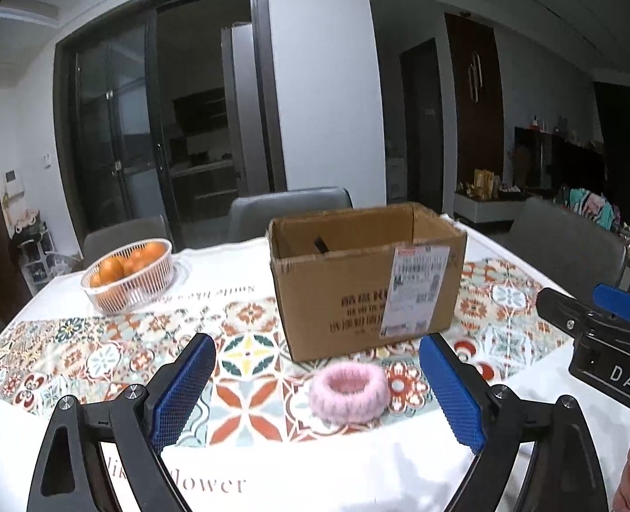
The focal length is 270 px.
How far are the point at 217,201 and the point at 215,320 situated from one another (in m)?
3.120

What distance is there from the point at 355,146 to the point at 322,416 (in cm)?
144.8

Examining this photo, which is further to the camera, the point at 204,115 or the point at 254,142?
the point at 204,115

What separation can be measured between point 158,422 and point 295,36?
1.644 m

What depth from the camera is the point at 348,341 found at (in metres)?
0.326

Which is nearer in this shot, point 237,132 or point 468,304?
point 468,304

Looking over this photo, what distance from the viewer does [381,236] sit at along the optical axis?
1.405ft

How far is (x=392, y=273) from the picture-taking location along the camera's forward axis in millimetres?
291

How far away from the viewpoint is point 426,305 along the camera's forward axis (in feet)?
1.054

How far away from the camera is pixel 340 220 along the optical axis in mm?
409

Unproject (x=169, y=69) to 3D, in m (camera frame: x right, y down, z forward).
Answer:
(-1.900, -2.435, 2.549)

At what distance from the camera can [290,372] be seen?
32.3 cm

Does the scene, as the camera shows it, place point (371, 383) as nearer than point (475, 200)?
Yes

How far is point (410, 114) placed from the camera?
3.095 metres

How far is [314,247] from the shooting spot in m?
0.419

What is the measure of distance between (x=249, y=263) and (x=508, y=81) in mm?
3235

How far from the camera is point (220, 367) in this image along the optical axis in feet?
1.104

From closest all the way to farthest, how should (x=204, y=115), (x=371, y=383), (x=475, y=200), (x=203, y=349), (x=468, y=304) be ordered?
(x=203, y=349)
(x=371, y=383)
(x=468, y=304)
(x=475, y=200)
(x=204, y=115)

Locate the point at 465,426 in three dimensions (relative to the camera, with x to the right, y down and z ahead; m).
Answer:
(0.047, 0.053, 0.064)

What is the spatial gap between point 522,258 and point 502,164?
8.392ft

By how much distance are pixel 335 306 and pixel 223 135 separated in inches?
139.17

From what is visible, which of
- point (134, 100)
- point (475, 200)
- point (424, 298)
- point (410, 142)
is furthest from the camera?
point (410, 142)

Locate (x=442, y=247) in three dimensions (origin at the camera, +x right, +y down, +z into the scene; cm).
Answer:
(14.6, -1.1, 28.7)
